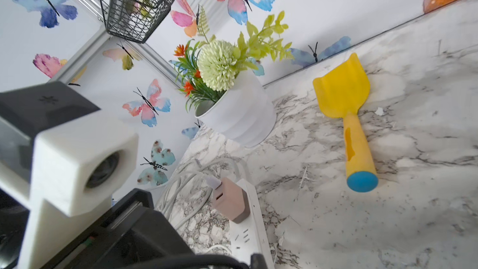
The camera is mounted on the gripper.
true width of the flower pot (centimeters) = 10.6
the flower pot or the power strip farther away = flower pot
